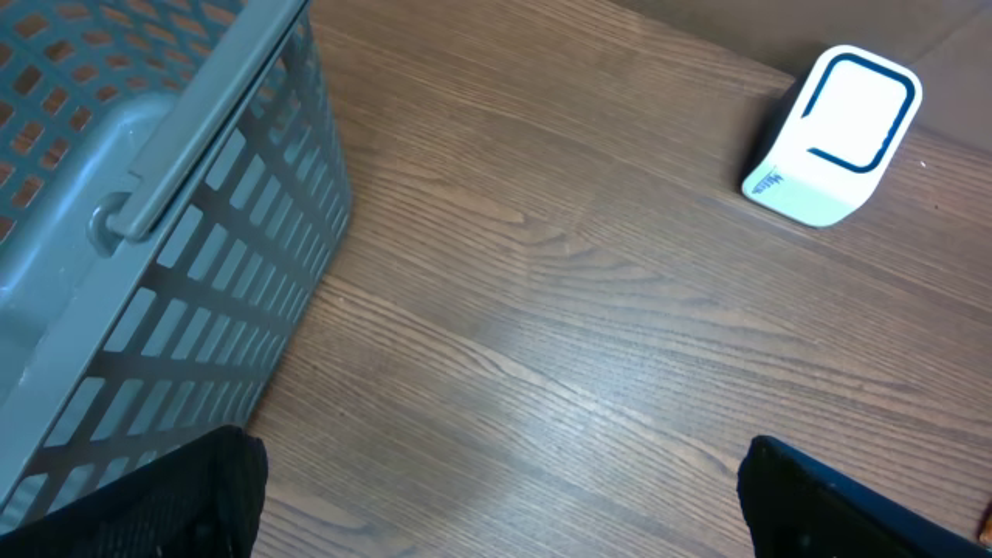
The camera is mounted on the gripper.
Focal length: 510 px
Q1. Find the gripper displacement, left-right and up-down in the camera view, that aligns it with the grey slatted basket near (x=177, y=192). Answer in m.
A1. 0.103m to the left, then 0.027m up

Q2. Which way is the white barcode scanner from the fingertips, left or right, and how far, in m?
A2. 0.262m to the right

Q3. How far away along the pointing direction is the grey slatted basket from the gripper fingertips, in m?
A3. 0.087m

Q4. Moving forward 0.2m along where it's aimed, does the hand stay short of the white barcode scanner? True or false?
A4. true

